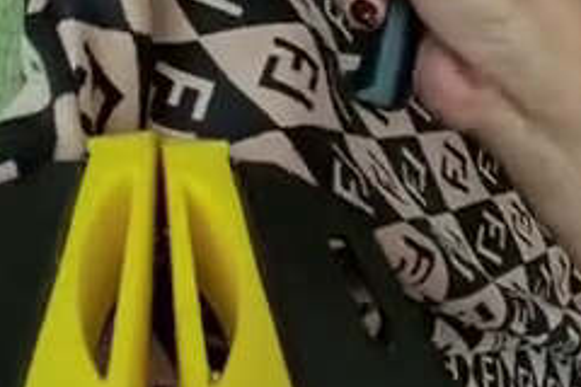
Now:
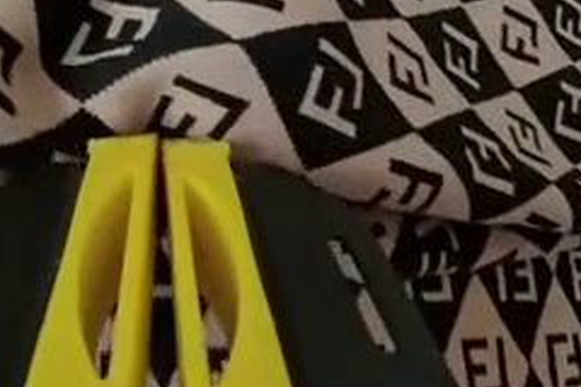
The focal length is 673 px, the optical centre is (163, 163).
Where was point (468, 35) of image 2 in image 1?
[419, 160]
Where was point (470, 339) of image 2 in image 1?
out of view
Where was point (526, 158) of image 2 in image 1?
[460, 265]
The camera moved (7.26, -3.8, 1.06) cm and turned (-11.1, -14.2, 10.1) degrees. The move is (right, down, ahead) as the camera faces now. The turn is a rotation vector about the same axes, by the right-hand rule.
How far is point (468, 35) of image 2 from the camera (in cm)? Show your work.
Same point in image 1: (419, 160)
Lens distortion: too large to triangulate
Depth ≈ 25.6 cm
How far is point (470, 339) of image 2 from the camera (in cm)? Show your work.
Same point in image 1: out of view, so can't triangulate
Depth ≈ 23.5 cm
